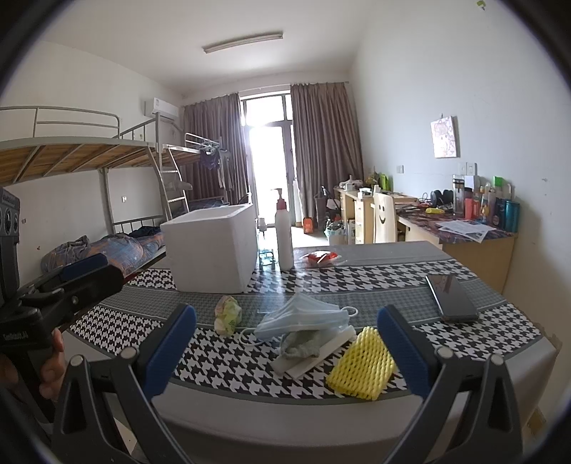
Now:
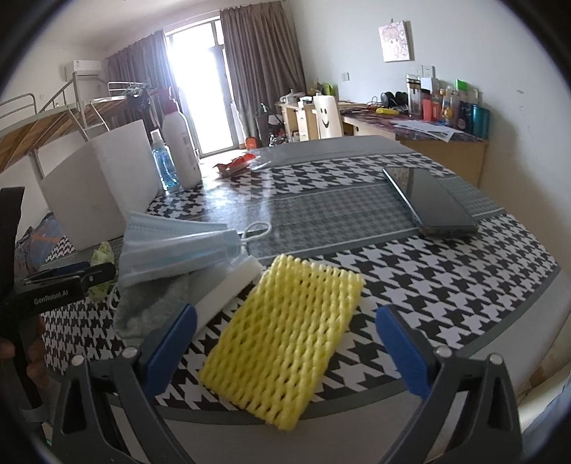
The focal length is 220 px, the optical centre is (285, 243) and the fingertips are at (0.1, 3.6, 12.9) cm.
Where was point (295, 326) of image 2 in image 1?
[375, 359]
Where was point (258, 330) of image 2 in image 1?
[358, 360]
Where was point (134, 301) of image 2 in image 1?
[293, 339]
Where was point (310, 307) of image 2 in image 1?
[382, 352]
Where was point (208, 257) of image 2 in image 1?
[334, 323]
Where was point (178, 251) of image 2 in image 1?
[322, 317]
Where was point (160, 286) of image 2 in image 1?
[304, 334]
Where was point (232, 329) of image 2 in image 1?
[345, 358]
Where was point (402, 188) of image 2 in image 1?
[436, 291]
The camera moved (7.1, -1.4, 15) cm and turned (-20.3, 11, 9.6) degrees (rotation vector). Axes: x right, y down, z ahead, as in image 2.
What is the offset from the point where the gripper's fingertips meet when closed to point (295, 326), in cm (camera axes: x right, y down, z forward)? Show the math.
In image 1: (375, 359)
Lens distortion: too large to triangulate
Estimated depth ≈ 12.3 cm
Right of the camera ≈ 0.5 cm
Down from the camera ≈ 4.9 cm
From the fingertips = (right, down, depth) − fingertips = (0.5, 4.9, 12.3) − (0.1, 3.6, 12.9) = (0.4, 1.3, -0.6) cm
Between the fingers? maybe
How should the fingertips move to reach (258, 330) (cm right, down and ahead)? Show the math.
In image 1: (358, 360)
Lens distortion: too large to triangulate
Estimated depth ≈ 12.6 cm
Right of the camera ≈ -1.7 cm
Down from the camera ≈ 5.3 cm
From the fingertips = (right, down, depth) − fingertips = (-1.7, 5.3, 12.6) − (0.1, 3.6, 12.9) = (-1.8, 1.7, -0.3) cm
Between the fingers? maybe
